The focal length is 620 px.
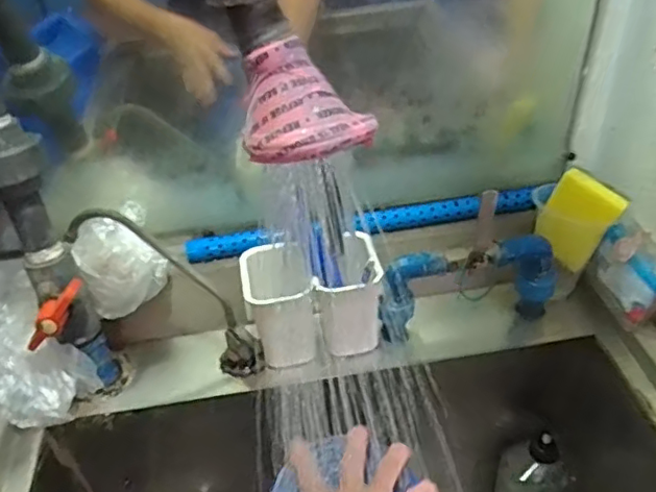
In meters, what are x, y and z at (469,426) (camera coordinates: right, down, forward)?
(0.195, 0.249, 0.848)

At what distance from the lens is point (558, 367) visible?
30.19 inches

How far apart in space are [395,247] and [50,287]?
0.394m

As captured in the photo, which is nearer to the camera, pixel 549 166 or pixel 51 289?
pixel 51 289

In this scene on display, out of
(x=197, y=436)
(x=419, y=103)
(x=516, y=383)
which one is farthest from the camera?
(x=197, y=436)

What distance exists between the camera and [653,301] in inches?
25.66

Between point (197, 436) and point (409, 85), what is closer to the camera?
point (409, 85)

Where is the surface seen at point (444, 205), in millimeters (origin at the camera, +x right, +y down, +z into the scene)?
(144, -50, 761)

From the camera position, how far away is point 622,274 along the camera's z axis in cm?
68.6

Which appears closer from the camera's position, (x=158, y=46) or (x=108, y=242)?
(x=108, y=242)

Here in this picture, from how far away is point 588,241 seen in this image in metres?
0.681

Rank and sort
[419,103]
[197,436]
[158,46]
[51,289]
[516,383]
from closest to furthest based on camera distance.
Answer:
[51,289], [419,103], [516,383], [197,436], [158,46]

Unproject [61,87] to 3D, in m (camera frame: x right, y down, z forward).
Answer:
(-0.300, -0.179, 0.693)

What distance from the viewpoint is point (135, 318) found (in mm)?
735

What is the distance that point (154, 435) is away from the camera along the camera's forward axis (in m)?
1.031

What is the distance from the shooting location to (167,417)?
104.1 cm

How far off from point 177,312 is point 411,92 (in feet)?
1.233

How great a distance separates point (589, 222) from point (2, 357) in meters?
0.658

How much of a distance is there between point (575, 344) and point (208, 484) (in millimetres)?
655

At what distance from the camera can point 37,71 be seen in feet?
2.245

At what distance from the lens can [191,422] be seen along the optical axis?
3.442 feet

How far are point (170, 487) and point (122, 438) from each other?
4.54 inches

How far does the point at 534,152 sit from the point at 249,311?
0.395 meters
